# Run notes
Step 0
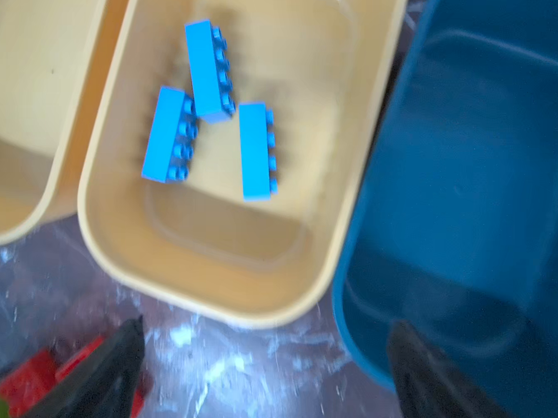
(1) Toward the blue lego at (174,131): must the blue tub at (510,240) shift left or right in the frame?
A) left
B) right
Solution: A
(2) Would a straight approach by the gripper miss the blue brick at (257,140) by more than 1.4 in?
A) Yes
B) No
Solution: B
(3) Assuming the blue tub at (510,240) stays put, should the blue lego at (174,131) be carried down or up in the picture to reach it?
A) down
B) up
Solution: A
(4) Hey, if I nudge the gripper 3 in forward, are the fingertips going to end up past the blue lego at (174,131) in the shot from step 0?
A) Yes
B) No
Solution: B
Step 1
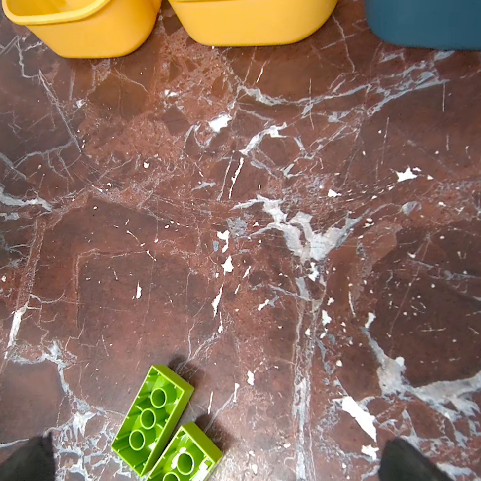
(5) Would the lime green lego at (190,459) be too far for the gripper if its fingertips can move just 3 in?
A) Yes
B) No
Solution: A
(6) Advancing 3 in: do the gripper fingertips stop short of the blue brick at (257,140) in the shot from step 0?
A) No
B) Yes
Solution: B
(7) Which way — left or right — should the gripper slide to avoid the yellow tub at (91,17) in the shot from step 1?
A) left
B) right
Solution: B
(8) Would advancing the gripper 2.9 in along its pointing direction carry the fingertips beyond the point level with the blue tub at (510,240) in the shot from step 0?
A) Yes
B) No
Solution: B
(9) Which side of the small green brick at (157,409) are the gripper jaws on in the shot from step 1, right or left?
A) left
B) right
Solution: B
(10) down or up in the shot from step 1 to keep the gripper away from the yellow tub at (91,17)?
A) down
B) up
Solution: A
